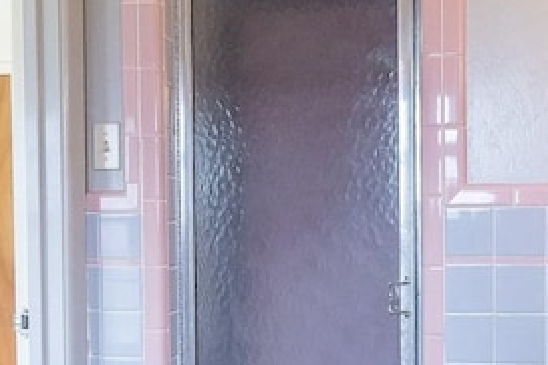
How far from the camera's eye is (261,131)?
1632 mm

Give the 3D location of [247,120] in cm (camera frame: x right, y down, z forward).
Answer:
(-6, -15, 165)

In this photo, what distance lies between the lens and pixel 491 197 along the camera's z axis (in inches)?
52.3

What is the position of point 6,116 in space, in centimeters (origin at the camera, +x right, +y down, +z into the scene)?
(-124, -29, 343)

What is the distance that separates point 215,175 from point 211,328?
38 centimetres

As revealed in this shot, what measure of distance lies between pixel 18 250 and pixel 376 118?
849 mm

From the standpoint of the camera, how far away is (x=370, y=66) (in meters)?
1.54

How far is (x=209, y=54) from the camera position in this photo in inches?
66.3

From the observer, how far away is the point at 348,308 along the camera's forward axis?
1.52m

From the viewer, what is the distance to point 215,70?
5.50 feet

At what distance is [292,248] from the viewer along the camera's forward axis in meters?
1.58

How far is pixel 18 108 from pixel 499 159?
1051 millimetres

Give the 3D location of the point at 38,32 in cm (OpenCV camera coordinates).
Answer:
(-49, -31, 157)

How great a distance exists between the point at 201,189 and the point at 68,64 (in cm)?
39

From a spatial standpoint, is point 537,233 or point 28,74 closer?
point 537,233

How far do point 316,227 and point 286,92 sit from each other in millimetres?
333

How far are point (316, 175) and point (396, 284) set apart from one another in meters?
0.32

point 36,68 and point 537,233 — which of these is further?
point 36,68

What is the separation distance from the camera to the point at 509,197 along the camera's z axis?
1320 mm

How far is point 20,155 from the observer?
156 centimetres
